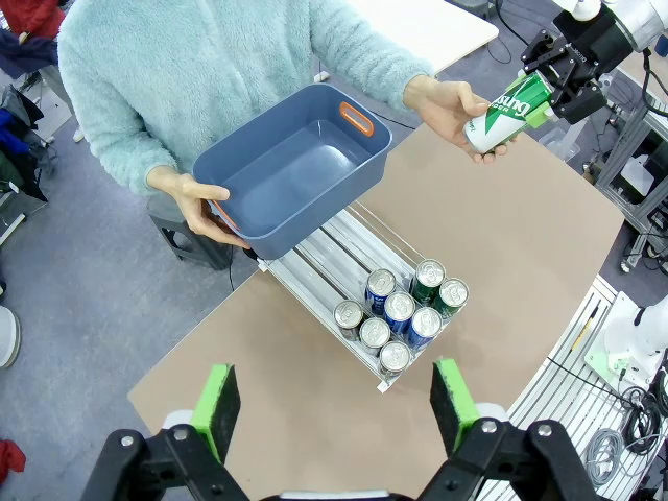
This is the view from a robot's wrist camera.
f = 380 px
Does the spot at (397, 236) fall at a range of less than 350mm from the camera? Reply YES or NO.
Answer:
NO
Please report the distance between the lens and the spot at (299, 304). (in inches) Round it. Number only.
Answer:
31
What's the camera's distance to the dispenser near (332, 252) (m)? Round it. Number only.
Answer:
0.82
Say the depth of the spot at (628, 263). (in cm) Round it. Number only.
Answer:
160
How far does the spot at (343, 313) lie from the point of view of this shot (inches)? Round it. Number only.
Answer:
25
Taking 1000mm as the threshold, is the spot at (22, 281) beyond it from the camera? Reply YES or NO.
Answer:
YES
